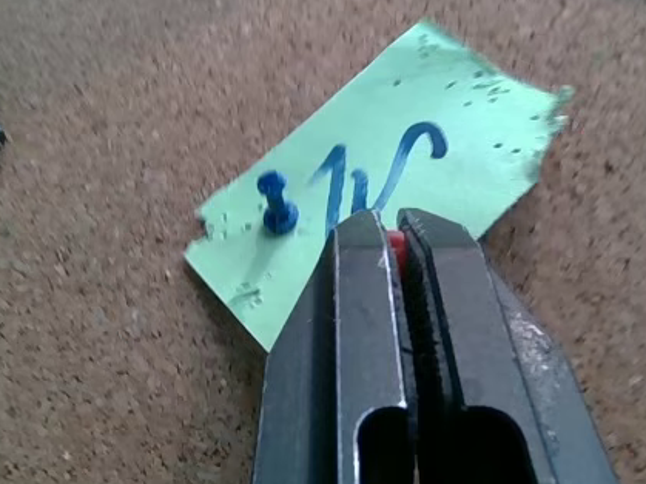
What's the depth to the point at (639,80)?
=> 0.128 metres
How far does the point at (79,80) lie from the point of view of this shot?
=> 0.153 metres
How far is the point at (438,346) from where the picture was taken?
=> 0.065 metres
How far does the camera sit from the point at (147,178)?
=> 0.137 metres
